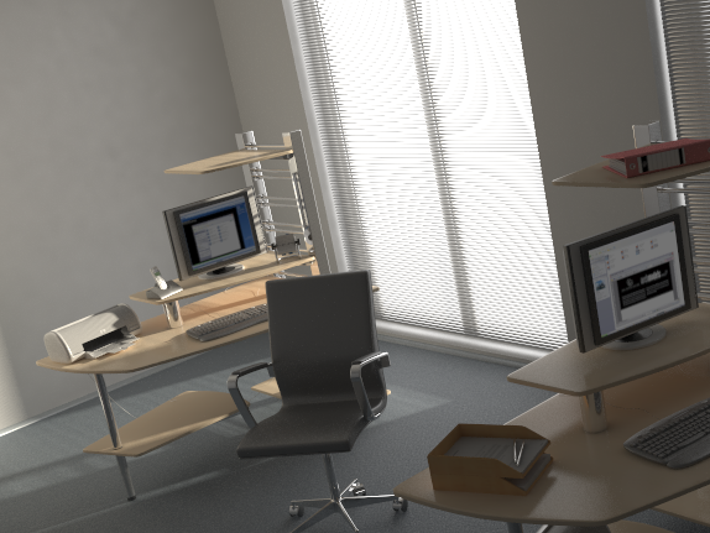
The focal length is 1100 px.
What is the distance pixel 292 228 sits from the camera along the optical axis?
7651 millimetres

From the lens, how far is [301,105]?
712 centimetres

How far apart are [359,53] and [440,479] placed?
12.5ft

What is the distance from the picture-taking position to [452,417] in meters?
5.71

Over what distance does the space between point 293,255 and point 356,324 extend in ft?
4.28

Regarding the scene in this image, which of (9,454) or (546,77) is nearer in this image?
(546,77)

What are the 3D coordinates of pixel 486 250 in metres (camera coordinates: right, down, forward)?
(0.75, -0.09, 6.23)

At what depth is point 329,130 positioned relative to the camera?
706cm

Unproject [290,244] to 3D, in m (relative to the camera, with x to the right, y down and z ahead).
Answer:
(-0.34, -0.12, 5.93)

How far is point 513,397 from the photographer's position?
5792 millimetres

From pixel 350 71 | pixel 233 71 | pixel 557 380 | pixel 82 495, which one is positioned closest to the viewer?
pixel 557 380

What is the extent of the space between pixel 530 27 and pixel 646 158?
6.63ft

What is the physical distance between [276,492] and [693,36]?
2856 mm

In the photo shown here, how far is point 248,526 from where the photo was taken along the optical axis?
5.02 meters

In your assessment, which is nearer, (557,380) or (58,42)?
(557,380)

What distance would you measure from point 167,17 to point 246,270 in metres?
2.29

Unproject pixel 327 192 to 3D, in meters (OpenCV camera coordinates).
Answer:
(-0.18, -0.49, 7.26)

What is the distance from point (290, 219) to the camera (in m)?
7.64

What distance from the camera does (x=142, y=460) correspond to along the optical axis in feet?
19.8

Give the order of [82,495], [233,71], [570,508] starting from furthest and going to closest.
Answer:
[233,71], [82,495], [570,508]

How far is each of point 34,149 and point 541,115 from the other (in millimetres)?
3218

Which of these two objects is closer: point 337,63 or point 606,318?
point 606,318

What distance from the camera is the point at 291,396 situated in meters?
4.95
